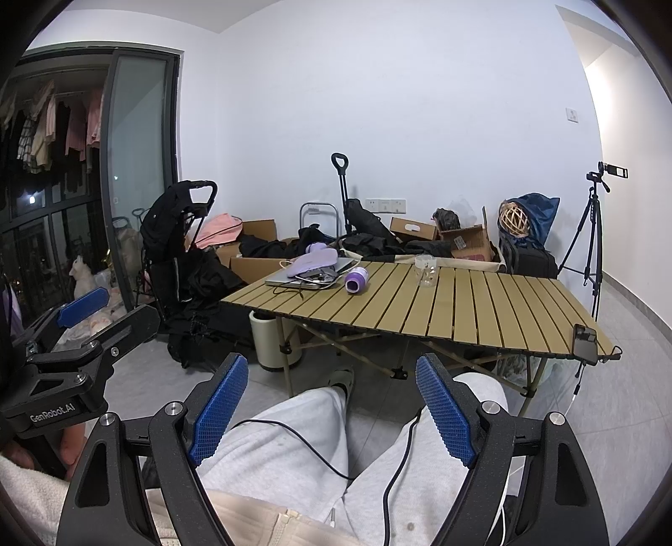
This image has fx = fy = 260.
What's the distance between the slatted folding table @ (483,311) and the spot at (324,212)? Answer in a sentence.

Measured in 3D, the distance from the slatted folding table @ (483,311) to the spot at (324,212) is 130.1 cm.

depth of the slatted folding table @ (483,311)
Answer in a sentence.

From where the picture was taken, the slatted folding table @ (483,311) is about 59.5 cm away.

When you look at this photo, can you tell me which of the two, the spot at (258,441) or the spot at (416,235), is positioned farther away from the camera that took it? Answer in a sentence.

Seen from the camera, of the spot at (258,441) and the spot at (416,235) the further one is the spot at (416,235).

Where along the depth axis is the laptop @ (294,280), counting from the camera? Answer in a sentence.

The camera sees the laptop @ (294,280) at a depth of 84.7 cm.

